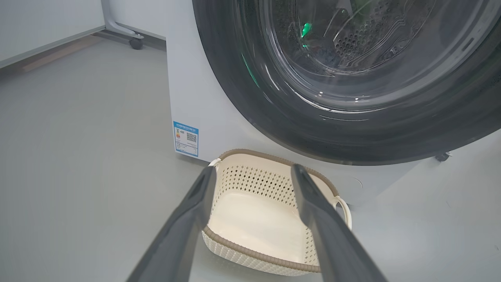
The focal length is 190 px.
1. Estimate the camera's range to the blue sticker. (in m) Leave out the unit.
0.458
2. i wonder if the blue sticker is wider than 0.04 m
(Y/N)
Y.
